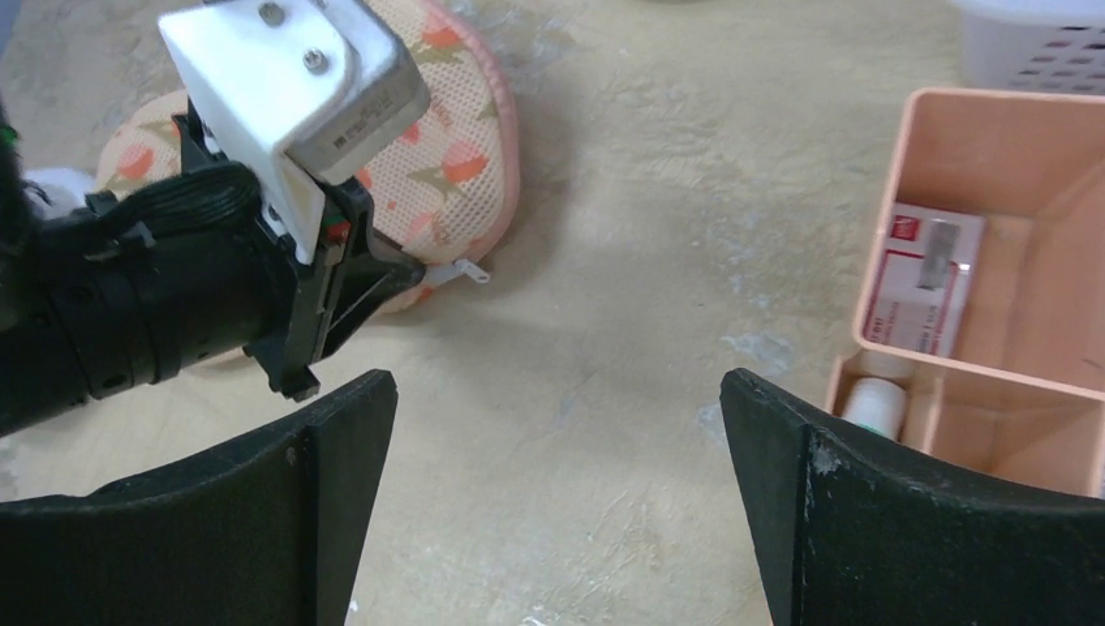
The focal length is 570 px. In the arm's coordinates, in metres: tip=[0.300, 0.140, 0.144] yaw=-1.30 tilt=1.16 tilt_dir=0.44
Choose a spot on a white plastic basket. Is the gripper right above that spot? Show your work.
White plastic basket: pixel (1033, 39)
Going straight down, the gripper lands at: (661, 414)
Offset right in the picture: about 0.136 m
Offset up in the picture: about 0.101 m
Picture right, in the arm's axes = (cos(yaw), sin(yaw)) = (cos(-1.30), sin(-1.30)) = (0.267, -0.964)
Picture up, in the arm's axes = (-sin(yaw), cos(yaw)) = (0.964, 0.267)
Move = offset right * picture right + offset up * picture up = 0.136 * (0.267, -0.964) + 0.101 * (0.964, 0.267) = (0.134, -0.104) m
Target = tip + move = (0.300, 0.140) + (0.134, -0.104) = (0.434, 0.036) m
Length of the move = sqrt(0.134^2 + (-0.104)^2) = 0.170 m
Lined up (within 0.02 m)? 0.170 >= 0.02, so no
